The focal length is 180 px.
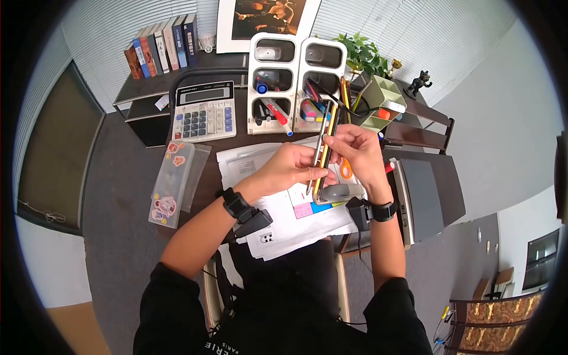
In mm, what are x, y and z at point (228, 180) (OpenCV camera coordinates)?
(-130, 7, 364)

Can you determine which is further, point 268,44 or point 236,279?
point 236,279

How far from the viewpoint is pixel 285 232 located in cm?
35.7

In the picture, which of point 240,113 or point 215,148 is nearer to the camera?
point 215,148

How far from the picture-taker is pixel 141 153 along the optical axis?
0.96 metres

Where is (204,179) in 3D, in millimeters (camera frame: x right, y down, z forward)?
(-184, 3, 356)

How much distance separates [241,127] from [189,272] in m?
0.34

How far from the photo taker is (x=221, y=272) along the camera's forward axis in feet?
1.68

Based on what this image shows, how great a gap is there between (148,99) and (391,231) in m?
1.23

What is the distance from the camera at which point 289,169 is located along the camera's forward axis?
0.967 feet

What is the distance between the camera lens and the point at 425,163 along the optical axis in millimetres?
667

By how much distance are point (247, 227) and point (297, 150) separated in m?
0.16

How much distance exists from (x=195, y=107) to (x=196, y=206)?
0.24m

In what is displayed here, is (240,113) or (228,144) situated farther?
(240,113)

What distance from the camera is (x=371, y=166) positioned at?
27.5 cm

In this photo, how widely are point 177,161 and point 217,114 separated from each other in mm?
146

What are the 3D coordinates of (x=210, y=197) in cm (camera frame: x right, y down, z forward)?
(-16.8, 4.2, 35.1)

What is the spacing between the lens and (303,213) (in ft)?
1.25

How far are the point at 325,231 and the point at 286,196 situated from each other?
112 mm

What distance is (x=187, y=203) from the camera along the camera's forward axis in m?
0.33

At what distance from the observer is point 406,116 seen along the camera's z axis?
4.031 feet
